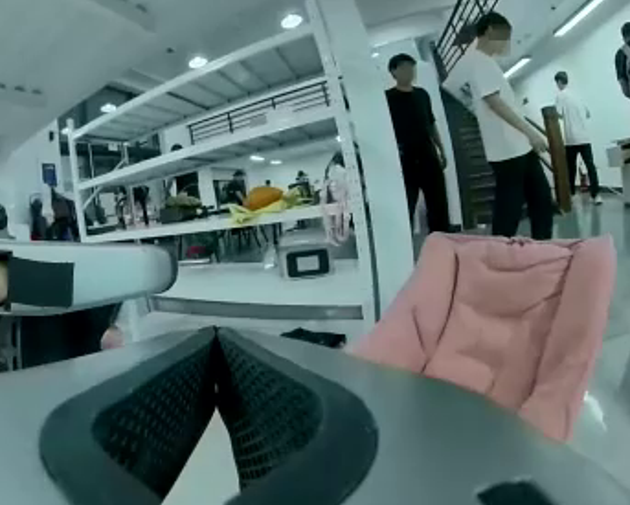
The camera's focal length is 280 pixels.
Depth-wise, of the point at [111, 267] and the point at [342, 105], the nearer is the point at [111, 267].
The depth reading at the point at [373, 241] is 1.70 m.
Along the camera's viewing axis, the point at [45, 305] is 0.08 m out.
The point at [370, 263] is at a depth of 1.28 m.
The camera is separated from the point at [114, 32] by 1.49 m.
